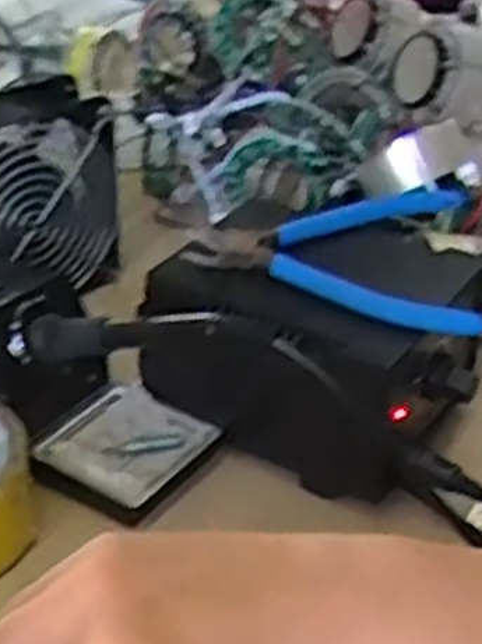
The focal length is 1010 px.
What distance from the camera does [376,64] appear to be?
0.711 m

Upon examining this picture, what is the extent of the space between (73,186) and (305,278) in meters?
0.179

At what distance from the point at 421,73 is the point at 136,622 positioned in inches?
18.58

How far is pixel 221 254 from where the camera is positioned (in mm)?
498

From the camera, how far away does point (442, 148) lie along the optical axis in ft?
2.087

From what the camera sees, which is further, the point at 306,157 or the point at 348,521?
the point at 306,157

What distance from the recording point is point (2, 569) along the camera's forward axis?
43.8 cm

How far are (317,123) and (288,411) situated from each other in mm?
192

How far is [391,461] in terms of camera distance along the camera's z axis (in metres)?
0.437

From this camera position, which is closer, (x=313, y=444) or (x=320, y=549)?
(x=320, y=549)

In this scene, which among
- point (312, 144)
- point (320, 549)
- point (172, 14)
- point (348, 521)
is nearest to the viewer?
point (320, 549)

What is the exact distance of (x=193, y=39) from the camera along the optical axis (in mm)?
767

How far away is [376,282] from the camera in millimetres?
501

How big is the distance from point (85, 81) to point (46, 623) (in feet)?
1.963

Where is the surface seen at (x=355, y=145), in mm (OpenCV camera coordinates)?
(65, -98, 586)

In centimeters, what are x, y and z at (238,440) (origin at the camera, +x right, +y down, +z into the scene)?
(-0.1, 5.9, 50.1)

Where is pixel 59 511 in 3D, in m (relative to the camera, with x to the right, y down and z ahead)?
(-0.087, 0.090, 0.478)

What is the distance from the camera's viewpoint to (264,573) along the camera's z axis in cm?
30.1

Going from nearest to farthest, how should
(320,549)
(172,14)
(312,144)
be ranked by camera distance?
(320,549)
(312,144)
(172,14)

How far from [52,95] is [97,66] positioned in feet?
0.790

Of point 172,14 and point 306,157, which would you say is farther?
point 172,14

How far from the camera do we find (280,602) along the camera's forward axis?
29.2 centimetres

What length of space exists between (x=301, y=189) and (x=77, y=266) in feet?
0.483
